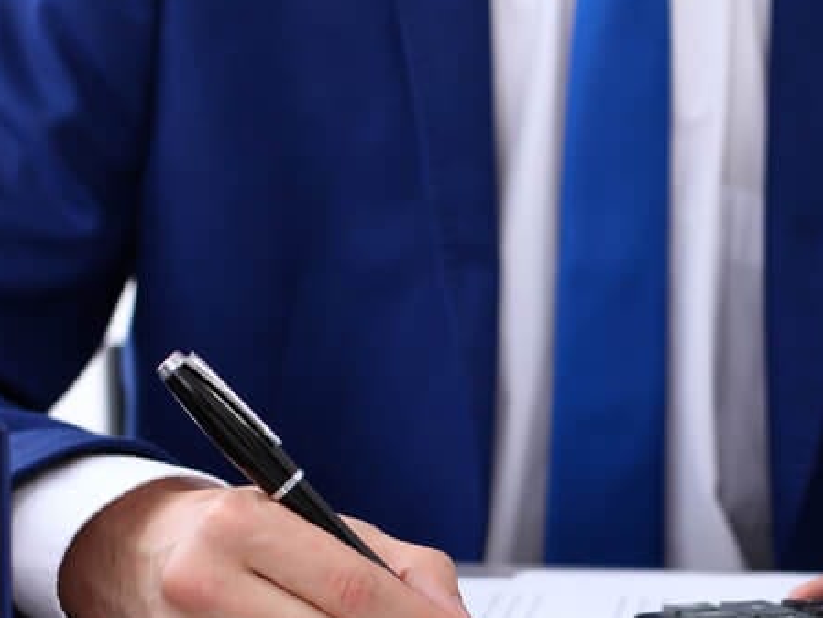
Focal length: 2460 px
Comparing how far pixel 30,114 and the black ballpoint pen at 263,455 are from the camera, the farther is pixel 30,114.
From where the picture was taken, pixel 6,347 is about 107 centimeters away.
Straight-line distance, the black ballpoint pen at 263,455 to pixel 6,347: 35 centimeters.
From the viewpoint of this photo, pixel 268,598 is 74 centimeters away.
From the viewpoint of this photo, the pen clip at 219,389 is 76 centimeters away.
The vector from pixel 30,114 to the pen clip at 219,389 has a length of 40 centimeters.
